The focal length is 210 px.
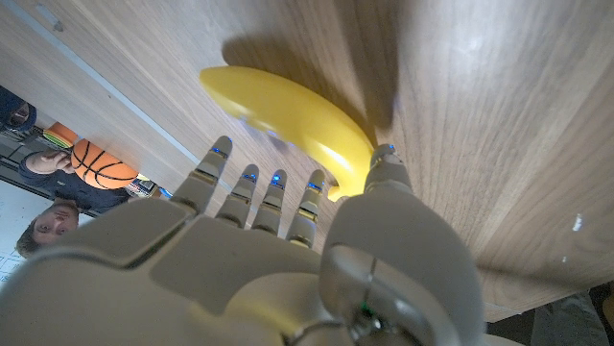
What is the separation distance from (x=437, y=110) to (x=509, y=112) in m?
0.034

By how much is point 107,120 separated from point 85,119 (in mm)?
60

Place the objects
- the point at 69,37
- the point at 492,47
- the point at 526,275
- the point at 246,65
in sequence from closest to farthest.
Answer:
the point at 492,47
the point at 246,65
the point at 69,37
the point at 526,275

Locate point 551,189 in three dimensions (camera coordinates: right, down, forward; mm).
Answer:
(173, 8, 148)

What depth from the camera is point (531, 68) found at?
9.7 centimetres

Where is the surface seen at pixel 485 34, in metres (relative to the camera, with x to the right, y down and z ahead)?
(0.080, -0.058, 0.092)

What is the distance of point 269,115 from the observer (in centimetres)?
12.6

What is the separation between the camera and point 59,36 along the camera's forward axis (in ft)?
0.606

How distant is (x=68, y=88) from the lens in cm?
25.6

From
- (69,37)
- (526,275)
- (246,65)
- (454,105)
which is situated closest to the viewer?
(454,105)

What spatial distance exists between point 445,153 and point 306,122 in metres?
0.106

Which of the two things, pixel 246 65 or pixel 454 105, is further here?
pixel 246 65

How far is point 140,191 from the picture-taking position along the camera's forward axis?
712 millimetres

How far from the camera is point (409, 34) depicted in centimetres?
10.1

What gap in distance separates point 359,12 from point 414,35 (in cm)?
2.8

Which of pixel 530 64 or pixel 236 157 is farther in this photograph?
pixel 236 157

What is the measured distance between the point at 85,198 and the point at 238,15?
5.335ft

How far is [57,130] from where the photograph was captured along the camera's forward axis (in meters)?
0.525

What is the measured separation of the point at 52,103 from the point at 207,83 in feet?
1.158

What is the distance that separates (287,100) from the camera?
0.121 metres

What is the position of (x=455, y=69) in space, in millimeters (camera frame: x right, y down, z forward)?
(77, -51, 107)

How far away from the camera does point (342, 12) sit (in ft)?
0.338

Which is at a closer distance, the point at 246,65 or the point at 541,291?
the point at 246,65
